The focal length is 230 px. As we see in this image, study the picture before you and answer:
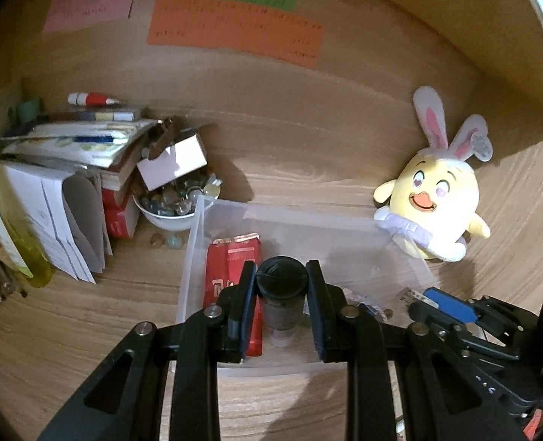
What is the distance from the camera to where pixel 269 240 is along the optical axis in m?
0.269

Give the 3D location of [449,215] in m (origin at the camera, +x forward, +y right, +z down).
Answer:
(0.262, 0.253, -0.003)

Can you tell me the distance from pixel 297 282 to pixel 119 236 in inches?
8.77

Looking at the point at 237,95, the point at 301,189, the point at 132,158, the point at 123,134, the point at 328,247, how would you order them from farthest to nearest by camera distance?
the point at 301,189 > the point at 328,247 > the point at 237,95 > the point at 132,158 > the point at 123,134

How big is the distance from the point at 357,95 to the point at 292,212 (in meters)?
0.191

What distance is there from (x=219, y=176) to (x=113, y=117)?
0.172 metres

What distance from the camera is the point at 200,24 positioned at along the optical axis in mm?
179

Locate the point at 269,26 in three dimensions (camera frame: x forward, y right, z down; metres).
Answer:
(0.195, -0.005, -0.218)

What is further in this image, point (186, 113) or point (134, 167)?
point (186, 113)

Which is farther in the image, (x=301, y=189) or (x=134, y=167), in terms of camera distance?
(x=301, y=189)

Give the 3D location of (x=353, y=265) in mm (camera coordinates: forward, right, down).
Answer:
(305, 114, 63)

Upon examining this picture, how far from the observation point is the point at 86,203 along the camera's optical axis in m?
0.160

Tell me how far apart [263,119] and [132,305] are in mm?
267

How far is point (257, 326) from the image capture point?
0.541ft

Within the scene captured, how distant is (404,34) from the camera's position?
0.666 feet

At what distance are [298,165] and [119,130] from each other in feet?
0.816

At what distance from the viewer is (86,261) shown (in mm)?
169

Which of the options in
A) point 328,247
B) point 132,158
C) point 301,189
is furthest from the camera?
point 301,189

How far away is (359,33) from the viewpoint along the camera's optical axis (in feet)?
0.676

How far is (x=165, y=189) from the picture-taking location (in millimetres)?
230

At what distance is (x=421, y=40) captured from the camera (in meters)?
0.205

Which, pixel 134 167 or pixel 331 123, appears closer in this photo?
pixel 134 167
